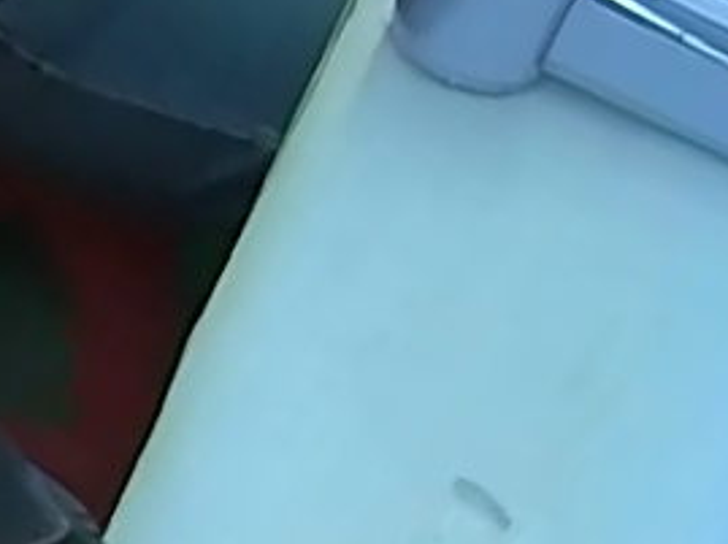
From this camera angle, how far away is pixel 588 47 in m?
0.485

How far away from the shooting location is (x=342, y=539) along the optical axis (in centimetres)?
36.2

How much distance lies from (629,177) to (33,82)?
44.1cm

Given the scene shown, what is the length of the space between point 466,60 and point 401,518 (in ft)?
0.581

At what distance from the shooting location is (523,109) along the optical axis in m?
0.497

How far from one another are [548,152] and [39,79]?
418 millimetres

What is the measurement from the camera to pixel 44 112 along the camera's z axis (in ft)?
2.794

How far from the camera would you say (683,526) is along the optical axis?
0.383m

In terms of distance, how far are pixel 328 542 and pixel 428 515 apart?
2.7 cm

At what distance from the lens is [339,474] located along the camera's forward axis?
0.381 meters

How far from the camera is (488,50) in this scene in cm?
48.7

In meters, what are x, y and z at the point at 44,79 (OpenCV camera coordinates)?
(-0.174, -0.104, 0.828)

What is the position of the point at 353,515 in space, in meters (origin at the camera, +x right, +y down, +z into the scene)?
(-0.003, 0.060, 0.369)

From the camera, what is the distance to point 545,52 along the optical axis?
479 millimetres

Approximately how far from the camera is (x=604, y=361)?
42.7 centimetres

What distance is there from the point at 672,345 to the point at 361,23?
0.499ft

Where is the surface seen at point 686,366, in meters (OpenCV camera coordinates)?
(0.091, 0.027, 0.435)
